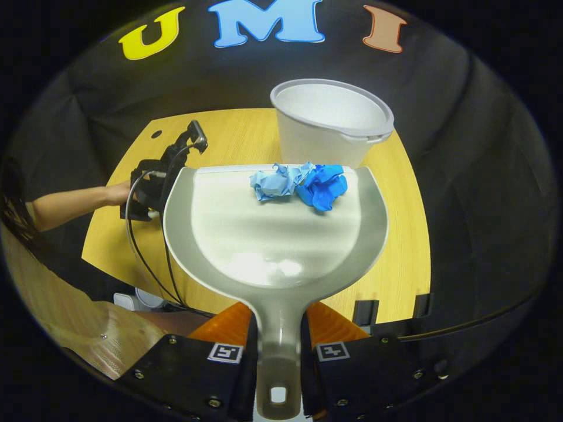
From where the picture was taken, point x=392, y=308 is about 301mm away.
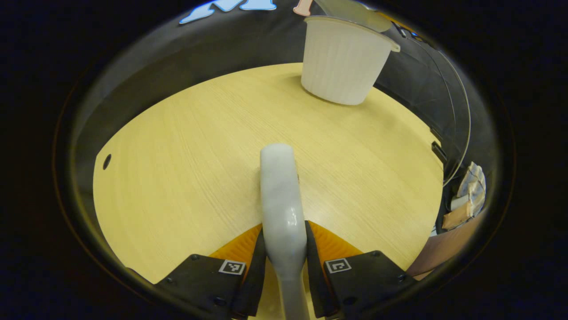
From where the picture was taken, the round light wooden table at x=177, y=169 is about 167mm away.
